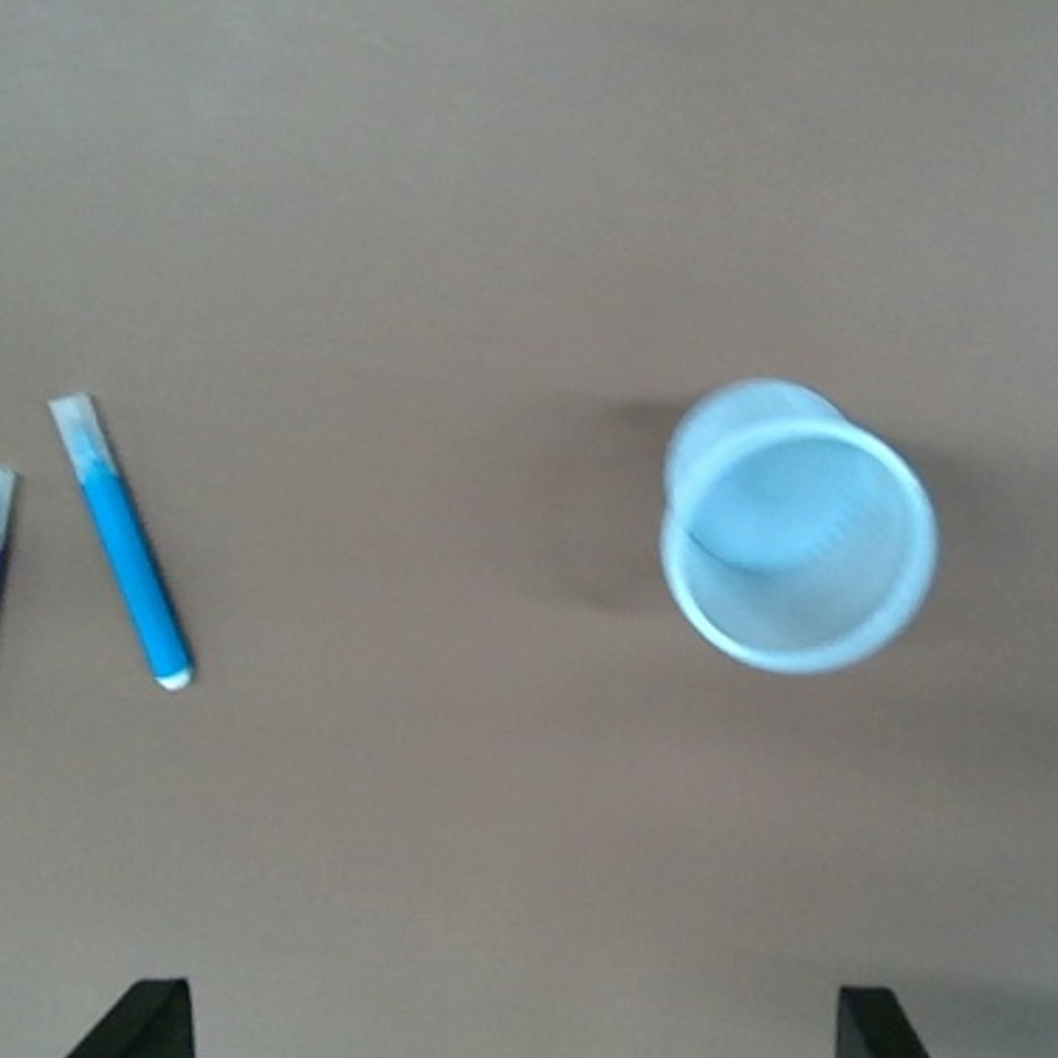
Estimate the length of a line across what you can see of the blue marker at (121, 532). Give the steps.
Physical size ≈ 13.3 cm
Endpoints: (70, 395), (179, 685)
Apparent size = √((179 − 70)² + (685 − 395)²) = 310 px
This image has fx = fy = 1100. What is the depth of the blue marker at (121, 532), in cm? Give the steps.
Distance from the camera = focal length × physical size ÷ apparent size = 1100 × 13.3 ÷ 310 = 47.2 cm
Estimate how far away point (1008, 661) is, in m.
0.494
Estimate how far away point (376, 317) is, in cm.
44.3
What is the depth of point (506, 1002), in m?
0.565
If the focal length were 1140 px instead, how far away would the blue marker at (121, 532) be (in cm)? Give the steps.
Distance from the camera = focal length × physical size ÷ apparent size = 1140 × 13.3 ÷ 310 = 48.9 cm
